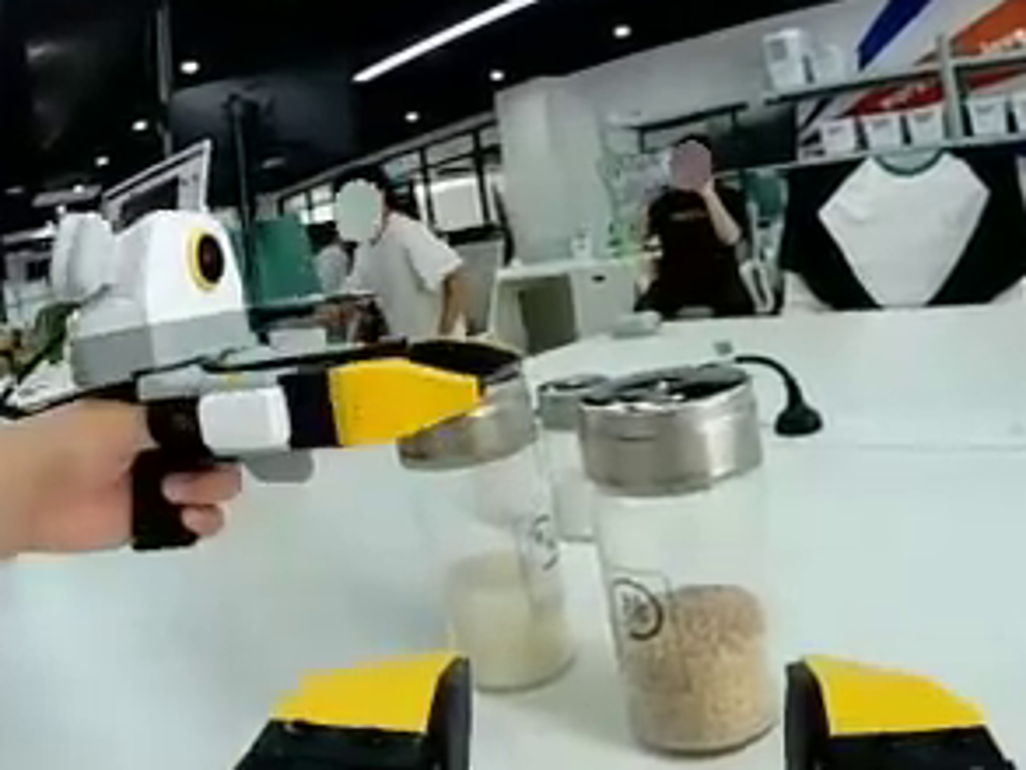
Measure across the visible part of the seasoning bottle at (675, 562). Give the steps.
Real span ≈ 4.9 cm
Endpoints: (603, 573), (766, 550)
Apparent span = √((766 − 603)² + (573 − 550)²) = 165 px
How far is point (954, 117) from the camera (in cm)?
455.0
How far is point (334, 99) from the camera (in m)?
2.132
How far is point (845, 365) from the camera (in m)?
0.752
